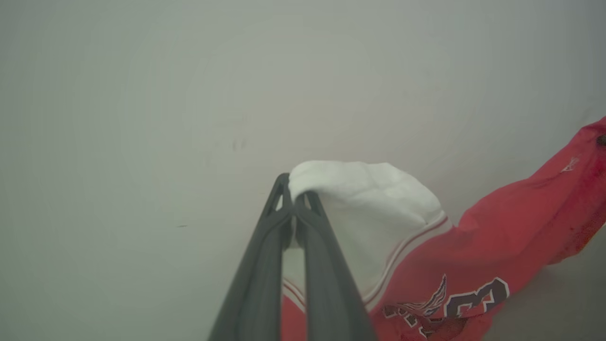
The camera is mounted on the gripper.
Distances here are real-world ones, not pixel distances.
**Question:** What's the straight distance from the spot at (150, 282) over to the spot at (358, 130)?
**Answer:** Around 398 millimetres.

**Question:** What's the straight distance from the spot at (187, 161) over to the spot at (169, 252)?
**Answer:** Around 147 millimetres.

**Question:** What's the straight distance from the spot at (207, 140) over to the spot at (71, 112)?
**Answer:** Around 165 millimetres.

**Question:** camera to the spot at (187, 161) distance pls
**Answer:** Around 308 millimetres.

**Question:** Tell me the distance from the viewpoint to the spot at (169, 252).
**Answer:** Around 340 millimetres.

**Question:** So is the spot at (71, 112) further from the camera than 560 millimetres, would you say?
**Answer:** No.

